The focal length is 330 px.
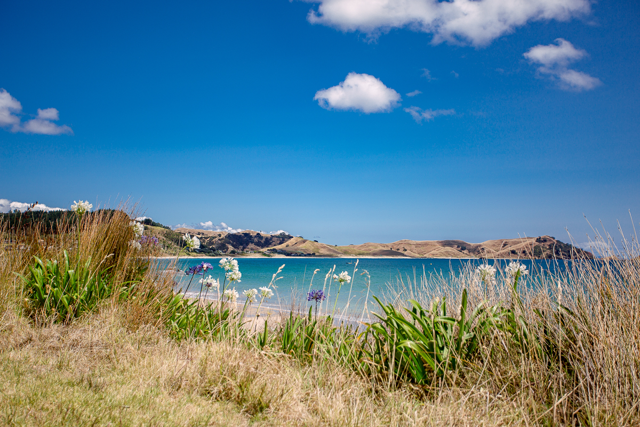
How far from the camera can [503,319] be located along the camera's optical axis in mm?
3141

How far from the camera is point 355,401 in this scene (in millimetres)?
2514

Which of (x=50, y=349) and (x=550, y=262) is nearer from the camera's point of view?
(x=50, y=349)

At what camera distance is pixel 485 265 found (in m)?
4.31

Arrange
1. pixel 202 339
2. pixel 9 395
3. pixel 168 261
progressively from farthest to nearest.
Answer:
pixel 168 261 → pixel 202 339 → pixel 9 395

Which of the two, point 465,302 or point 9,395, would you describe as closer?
point 9,395

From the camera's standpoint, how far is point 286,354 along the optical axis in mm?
3201

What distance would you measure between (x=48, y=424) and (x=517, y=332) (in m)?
3.48

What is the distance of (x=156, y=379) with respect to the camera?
101 inches

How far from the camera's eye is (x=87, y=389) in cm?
225

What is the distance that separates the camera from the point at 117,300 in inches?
160

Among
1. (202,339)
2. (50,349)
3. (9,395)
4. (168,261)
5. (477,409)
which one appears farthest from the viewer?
(168,261)

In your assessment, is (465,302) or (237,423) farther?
(465,302)

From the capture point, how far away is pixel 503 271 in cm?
400

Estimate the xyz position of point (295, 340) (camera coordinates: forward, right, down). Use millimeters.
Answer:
(3762, -281, 1471)

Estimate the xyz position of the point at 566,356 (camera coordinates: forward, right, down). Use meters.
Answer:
(2.72, 2.07, 1.20)

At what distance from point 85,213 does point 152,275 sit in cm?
151

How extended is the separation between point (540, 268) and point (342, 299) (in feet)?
41.9

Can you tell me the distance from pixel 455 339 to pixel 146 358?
2.72 metres

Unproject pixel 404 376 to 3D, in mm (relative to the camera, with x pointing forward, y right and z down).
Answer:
(2961, 765, 1484)

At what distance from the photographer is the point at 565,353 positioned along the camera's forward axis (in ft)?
9.16

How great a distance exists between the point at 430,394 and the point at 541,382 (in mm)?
846

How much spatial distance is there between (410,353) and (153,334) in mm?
2791
